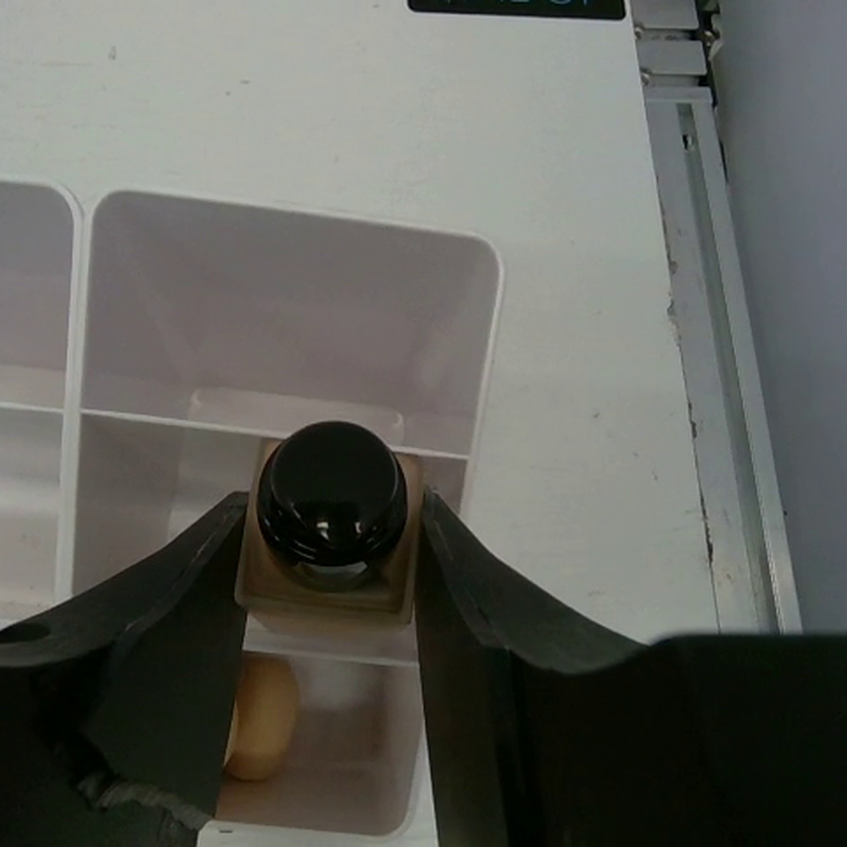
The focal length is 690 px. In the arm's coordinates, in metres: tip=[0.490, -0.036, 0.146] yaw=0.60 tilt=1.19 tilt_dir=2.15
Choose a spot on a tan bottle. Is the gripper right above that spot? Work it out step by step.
Tan bottle: at (330, 503)
Where the gripper would land: (333, 510)
Offset right in the image ~ -0.001 m
Offset up in the image ~ -0.008 m
Image right, in the arm's axes = (cos(yaw), sin(yaw)) = (cos(0.60), sin(0.60)) = (0.825, 0.565)
Image up, in the arm's axes = (-sin(yaw), cos(yaw)) = (-0.565, 0.825)
Move = offset right * image right + offset up * image up = -0.001 * (0.825, 0.565) + (-0.008) * (-0.565, 0.825) = (0.004, -0.007) m
New position = tip + move = (0.490, -0.036) + (0.004, -0.007) = (0.494, -0.043) m
Length of the move = sqrt(0.004**2 + (-0.007)**2) = 0.008 m
Lined up (within 0.02 m)? 0.008 < 0.02, so yes
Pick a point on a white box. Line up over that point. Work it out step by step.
White box: at (293, 219)
Where the gripper would land: (333, 510)
Offset right in the image ~ -0.010 m
Offset up in the image ~ 0.064 m
Image right, in the arm's axes = (cos(yaw), sin(yaw)) = (cos(0.60), sin(0.60)) = (0.825, 0.565)
Image up, in the arm's axes = (-sin(yaw), cos(yaw)) = (-0.565, 0.825)
Move = offset right * image right + offset up * image up = -0.010 * (0.825, 0.565) + 0.064 * (-0.565, 0.825) = (-0.044, 0.047) m
New position = tip + move = (0.490, -0.036) + (-0.044, 0.047) = (0.446, 0.011) m
Length of the move = sqrt((-0.044)**2 + 0.047**2) = 0.064 m
Lined up to begin with (within 0.02 m)? 0.064 >= 0.02, so no
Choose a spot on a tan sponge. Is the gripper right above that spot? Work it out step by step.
Tan sponge: at (265, 715)
Where the gripper would land: (333, 510)
Offset right in the image ~ -0.019 m
Offset up in the image ~ -0.049 m
Image right, in the arm's axes = (cos(yaw), sin(yaw)) = (cos(0.60), sin(0.60)) = (0.825, 0.565)
Image up, in the arm's axes = (-sin(yaw), cos(yaw)) = (-0.565, 0.825)
Move = offset right * image right + offset up * image up = -0.019 * (0.825, 0.565) + (-0.049) * (-0.565, 0.825) = (0.012, -0.051) m
New position = tip + move = (0.490, -0.036) + (0.012, -0.051) = (0.502, -0.087) m
Length of the move = sqrt(0.012**2 + (-0.051)**2) = 0.052 m
Lined up (within 0.02 m)? 0.052 >= 0.02, so no
